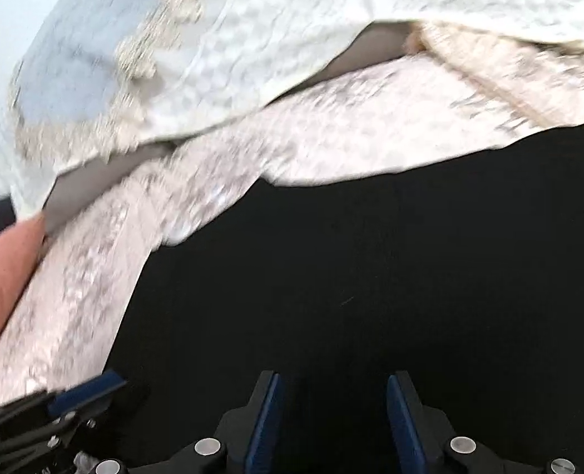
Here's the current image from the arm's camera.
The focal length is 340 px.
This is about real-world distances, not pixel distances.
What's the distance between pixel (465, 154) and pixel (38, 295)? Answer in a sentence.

From pixel (465, 154) to pixel (38, 295) it is 70.2 cm.

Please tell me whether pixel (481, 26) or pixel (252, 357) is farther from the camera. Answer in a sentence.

Between pixel (252, 357) and pixel (481, 26), the one that lies farther from the camera is pixel (481, 26).

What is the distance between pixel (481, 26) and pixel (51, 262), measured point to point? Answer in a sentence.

The distance separating pixel (481, 26) and pixel (51, 262) is roughly 91.0 cm.

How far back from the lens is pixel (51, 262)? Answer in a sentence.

The distance from the camera to pixel (51, 262) is 62.6 cm.

